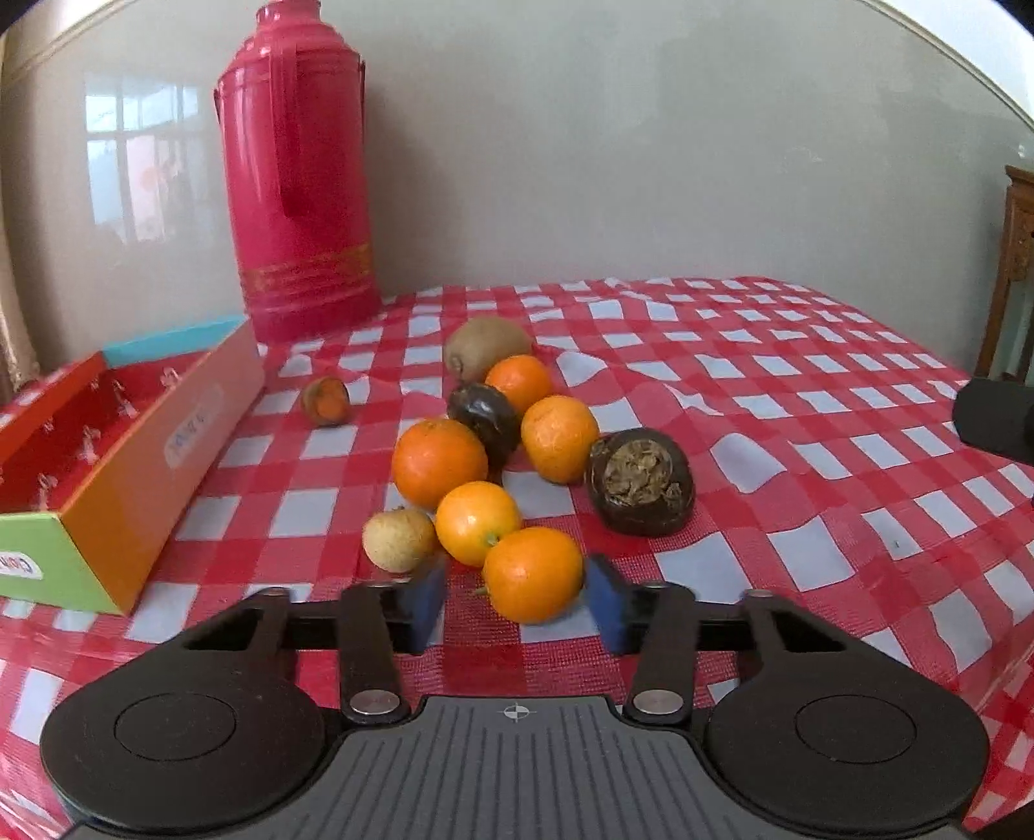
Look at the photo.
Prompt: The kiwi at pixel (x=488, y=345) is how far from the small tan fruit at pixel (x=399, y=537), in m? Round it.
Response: ~0.16m

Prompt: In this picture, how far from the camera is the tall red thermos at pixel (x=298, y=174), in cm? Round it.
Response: ~33cm

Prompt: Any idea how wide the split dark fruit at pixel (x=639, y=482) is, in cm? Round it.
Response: ~4cm

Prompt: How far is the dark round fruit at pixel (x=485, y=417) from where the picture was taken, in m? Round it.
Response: ~0.22m

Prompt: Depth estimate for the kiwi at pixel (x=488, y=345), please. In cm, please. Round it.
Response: ~29cm

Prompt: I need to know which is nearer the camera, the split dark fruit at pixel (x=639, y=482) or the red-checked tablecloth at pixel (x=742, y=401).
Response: The split dark fruit

